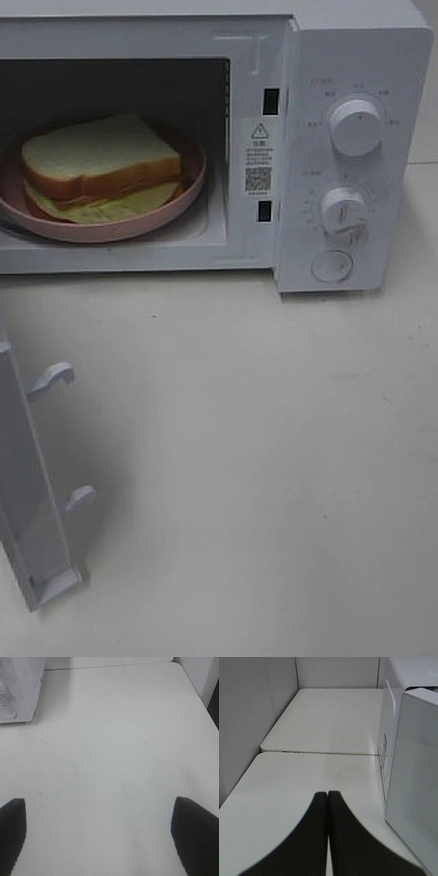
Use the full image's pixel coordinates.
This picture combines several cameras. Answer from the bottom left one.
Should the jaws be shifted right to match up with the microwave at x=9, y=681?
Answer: nope
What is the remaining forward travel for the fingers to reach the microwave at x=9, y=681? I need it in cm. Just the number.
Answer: 37.2
